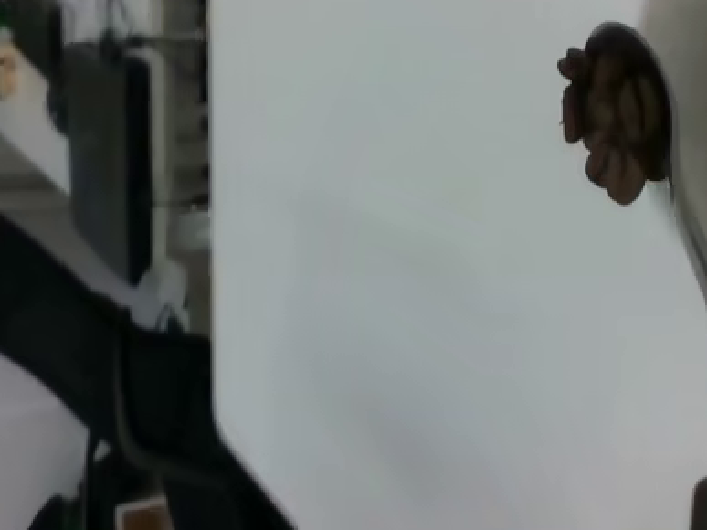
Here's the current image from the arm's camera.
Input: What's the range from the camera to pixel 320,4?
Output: Roughly 60.5 cm.
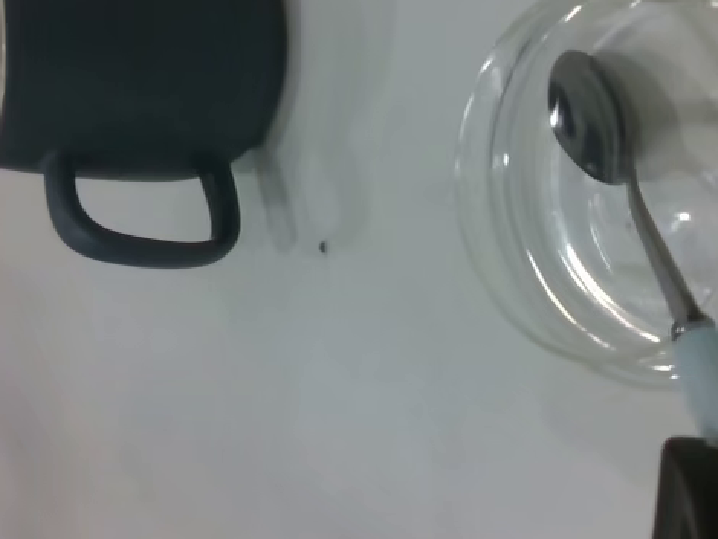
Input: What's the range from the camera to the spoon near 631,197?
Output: Roughly 19.5 cm.
